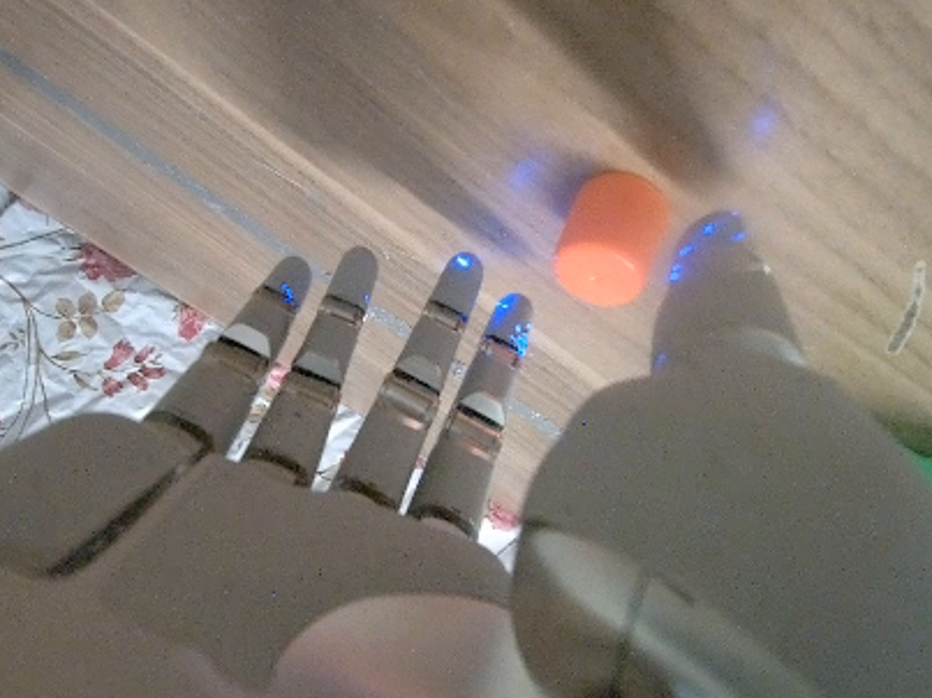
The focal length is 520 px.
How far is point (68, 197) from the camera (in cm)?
41.1
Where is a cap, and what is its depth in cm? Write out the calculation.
Position in the image: (609, 232)
Edges: (564, 221), (660, 256)
Apparent span = √((660 − 564)² + (256 − 221)²) = 102 px
Real span ≈ 2.7 cm
Depth = focal length × real span / apparent span = 520 × 2.7 / 102 = 13.8 cm
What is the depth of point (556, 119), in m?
0.14
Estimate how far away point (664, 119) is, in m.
0.13
